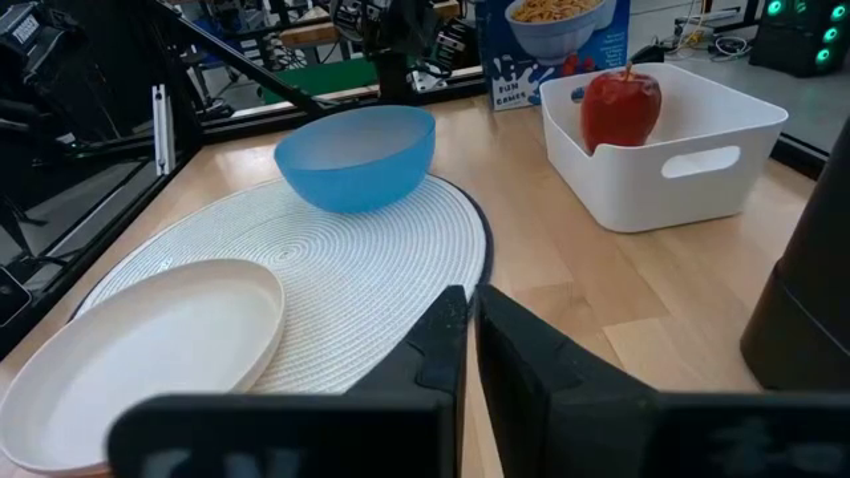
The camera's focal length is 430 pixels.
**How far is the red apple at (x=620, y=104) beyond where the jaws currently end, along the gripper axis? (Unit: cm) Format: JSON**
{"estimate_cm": 33.1}

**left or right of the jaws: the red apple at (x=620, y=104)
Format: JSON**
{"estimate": "right"}

